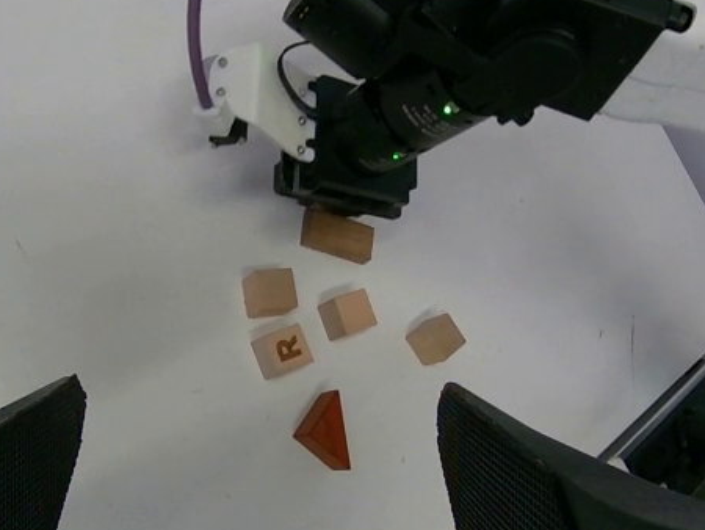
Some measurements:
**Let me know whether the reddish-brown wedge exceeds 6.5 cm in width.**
No.

